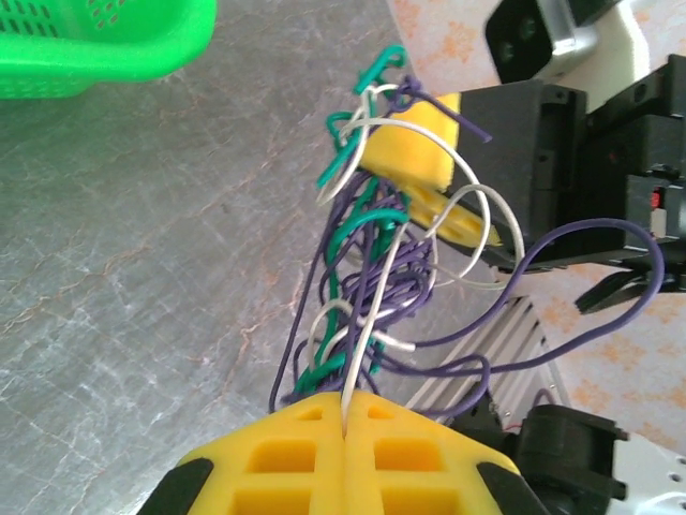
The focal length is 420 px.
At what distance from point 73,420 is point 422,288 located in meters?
0.201

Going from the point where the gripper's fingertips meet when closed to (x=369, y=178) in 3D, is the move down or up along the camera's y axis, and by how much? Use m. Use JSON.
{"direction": "up", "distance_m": 0.065}

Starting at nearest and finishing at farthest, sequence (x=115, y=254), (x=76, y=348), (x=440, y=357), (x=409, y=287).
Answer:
(x=409, y=287), (x=76, y=348), (x=115, y=254), (x=440, y=357)

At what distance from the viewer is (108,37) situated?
246 millimetres

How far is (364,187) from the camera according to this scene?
0.158m

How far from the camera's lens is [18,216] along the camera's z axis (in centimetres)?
22.1

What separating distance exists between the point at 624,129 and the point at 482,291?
1.436ft

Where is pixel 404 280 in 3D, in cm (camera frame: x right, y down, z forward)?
(2.1, 0.7, 13.2)

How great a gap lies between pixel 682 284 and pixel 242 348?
248 millimetres

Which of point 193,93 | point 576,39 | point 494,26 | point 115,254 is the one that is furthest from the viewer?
point 193,93

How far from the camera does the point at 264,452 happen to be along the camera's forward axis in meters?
0.072

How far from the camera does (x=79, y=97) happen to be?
25.5 centimetres

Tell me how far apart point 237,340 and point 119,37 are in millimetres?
200

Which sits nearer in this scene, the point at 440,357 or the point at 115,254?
the point at 115,254

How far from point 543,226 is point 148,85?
268 mm

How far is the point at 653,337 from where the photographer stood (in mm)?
559

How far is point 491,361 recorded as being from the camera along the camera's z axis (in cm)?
53.2

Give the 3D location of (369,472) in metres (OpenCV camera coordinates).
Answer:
(0.005, 0.031, 0.061)

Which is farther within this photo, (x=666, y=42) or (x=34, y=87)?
(x=666, y=42)

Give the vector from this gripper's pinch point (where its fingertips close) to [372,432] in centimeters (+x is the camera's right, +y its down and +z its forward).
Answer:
(0.5, -0.5, -2.1)

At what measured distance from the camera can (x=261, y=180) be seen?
0.338 meters

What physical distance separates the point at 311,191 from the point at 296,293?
94mm

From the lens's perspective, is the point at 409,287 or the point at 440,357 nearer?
the point at 409,287

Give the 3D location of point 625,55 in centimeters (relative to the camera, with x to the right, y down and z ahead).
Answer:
(11.2, -7.9, 16.3)

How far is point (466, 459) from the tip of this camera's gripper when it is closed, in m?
0.035

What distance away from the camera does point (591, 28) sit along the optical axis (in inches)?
6.70

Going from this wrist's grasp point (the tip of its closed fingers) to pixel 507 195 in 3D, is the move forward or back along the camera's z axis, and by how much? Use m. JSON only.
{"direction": "forward", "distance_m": 0.051}
